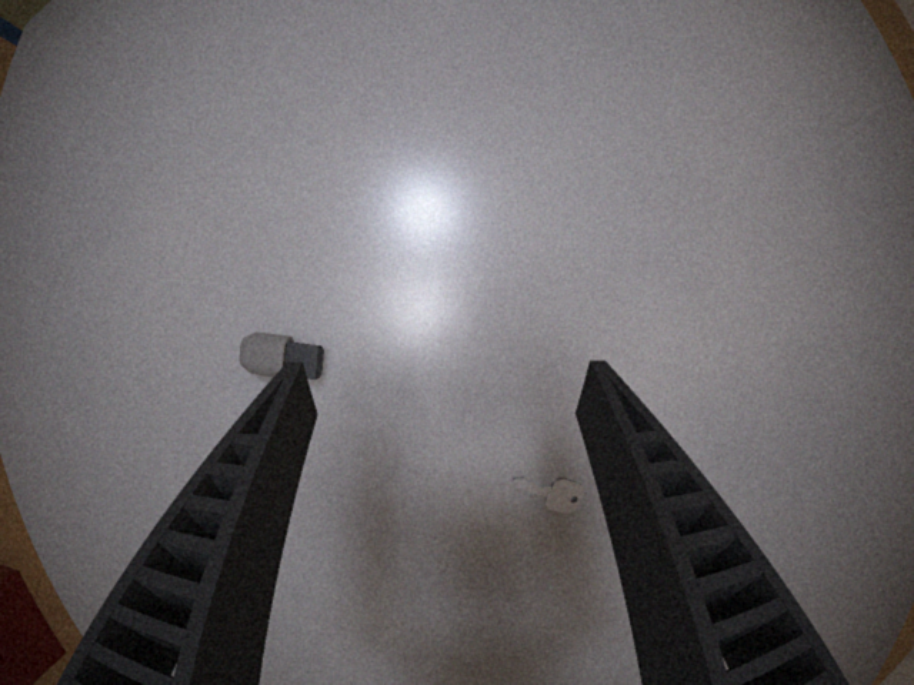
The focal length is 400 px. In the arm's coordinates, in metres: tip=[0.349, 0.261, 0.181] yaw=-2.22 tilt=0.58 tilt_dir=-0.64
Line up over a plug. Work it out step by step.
Plug: at (279, 351)
Going straight down, the gripper lands at: (447, 357)
Gap right in the image ≈ -0.078 m
Gap up in the image ≈ 0.004 m
Image right, in the arm's axes = (cos(yaw), sin(yaw)) = (cos(-2.22), sin(-2.22)) = (-0.605, -0.797)
Image up, in the arm's axes = (-sin(yaw), cos(yaw)) = (0.797, -0.605)
Move = gap right × image right + gap up × image up = -0.078 × (-0.605, -0.797) + 0.004 × (0.797, -0.605) = (0.050, 0.060) m
New position = tip + move = (0.349, 0.261) + (0.050, 0.060) = (0.399, 0.321) m
Length of the move = √(0.050² + 0.060²) = 0.078 m
Lined up to begin with (within 0.02 m)? 0.078 ≥ 0.02, so no
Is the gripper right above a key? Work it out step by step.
Key: at (554, 493)
Going straight down, the gripper lands at: (447, 357)
Gap right in the image ≈ 0.056 m
Gap up in the image ≈ -0.072 m
Image right, in the arm's axes = (cos(yaw), sin(yaw)) = (cos(-2.22), sin(-2.22)) = (-0.605, -0.797)
Image up, in the arm's axes = (-sin(yaw), cos(yaw)) = (0.797, -0.605)
Move = gap right × image right + gap up × image up = 0.056 × (-0.605, -0.797) + (-0.072) × (0.797, -0.605) = (-0.091, -0.001) m
New position = tip + move = (0.349, 0.261) + (-0.091, -0.001) = (0.258, 0.260) m
Length of the move = √((-0.091)² + (-0.001)²) = 0.091 m
Lined up (within 0.02 m)? 0.091 ≥ 0.02, so no
